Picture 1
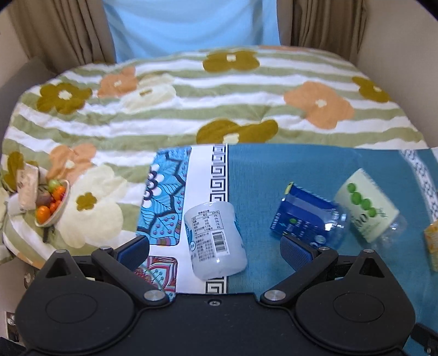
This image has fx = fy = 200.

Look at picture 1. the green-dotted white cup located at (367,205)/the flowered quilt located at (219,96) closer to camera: The green-dotted white cup
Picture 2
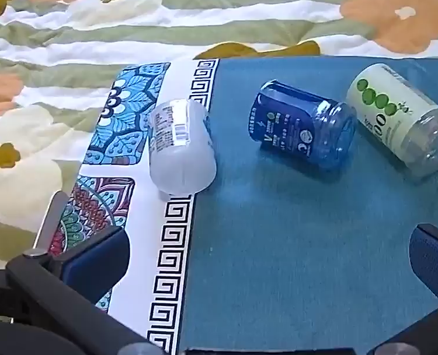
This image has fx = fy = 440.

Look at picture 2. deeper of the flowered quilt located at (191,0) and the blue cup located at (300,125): The flowered quilt
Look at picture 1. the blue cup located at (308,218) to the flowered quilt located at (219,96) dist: 650 millimetres
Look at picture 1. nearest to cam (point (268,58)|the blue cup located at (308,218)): The blue cup located at (308,218)
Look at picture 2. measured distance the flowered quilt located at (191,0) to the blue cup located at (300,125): 725 millimetres
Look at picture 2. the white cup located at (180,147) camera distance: 380 millimetres
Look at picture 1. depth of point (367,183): 210 millimetres
